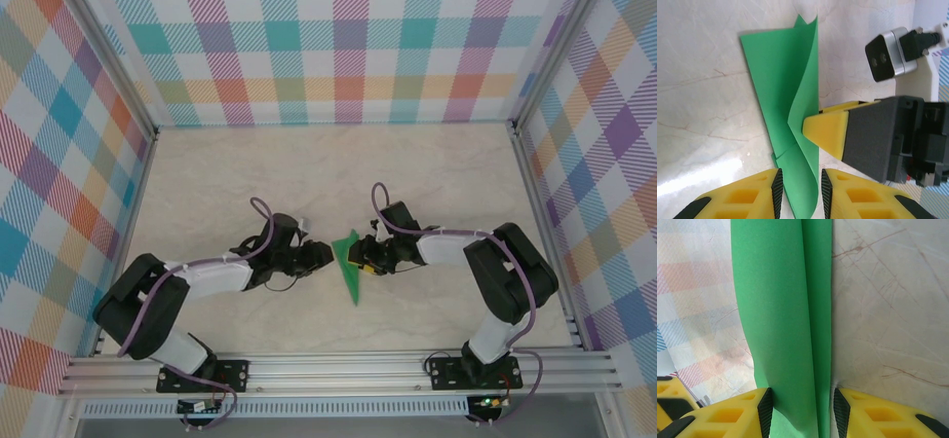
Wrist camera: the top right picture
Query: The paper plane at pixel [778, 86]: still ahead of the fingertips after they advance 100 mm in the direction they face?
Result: no
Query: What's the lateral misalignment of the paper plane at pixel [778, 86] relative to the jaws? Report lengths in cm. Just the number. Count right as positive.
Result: -1.9
